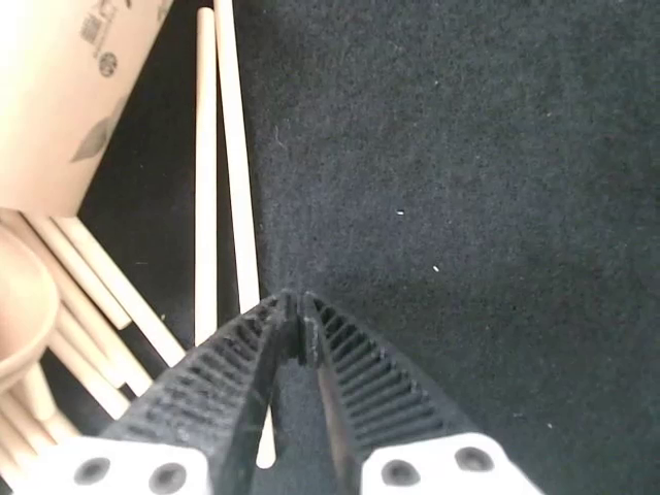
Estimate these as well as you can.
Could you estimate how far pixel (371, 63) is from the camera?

15.2 centimeters

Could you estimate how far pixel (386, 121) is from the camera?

15.1 centimeters

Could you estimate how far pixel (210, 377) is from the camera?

9.8 centimeters

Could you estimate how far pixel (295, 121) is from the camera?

15.3 centimeters

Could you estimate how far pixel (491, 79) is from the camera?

14.9 centimeters

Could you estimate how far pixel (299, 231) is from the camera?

15.2 centimeters

